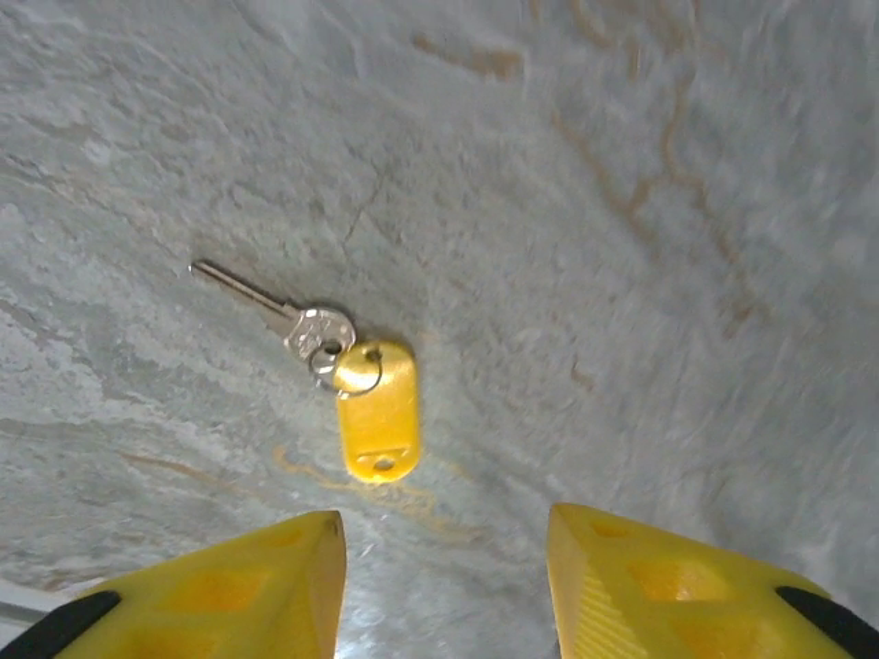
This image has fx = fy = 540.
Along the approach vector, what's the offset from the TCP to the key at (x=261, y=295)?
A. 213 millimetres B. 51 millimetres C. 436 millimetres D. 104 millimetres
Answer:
B
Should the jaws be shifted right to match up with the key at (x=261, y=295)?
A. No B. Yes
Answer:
A
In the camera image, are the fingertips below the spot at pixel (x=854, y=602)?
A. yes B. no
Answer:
B
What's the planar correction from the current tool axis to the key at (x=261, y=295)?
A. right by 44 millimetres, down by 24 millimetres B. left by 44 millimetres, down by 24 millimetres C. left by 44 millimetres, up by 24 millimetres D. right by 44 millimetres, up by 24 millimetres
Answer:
C
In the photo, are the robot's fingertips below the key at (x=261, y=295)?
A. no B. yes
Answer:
B
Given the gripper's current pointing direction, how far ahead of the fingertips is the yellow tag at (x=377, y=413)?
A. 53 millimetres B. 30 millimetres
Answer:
A
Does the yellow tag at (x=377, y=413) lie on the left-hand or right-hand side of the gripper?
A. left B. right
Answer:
A
